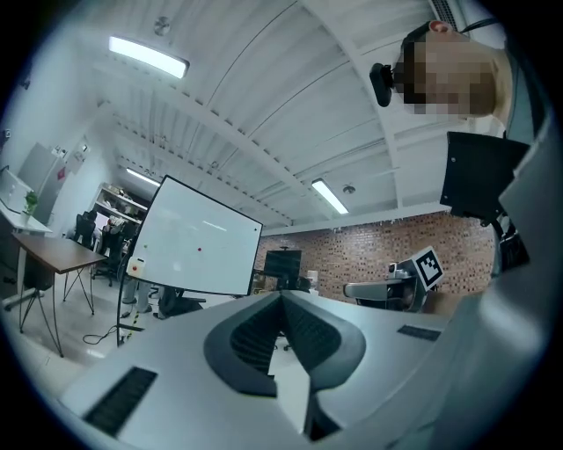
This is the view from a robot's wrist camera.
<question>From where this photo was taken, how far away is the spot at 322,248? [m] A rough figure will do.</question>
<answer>4.44m.</answer>
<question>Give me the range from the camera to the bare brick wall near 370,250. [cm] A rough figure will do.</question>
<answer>338cm.</answer>
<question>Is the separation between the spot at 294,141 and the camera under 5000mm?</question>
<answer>Yes.</answer>
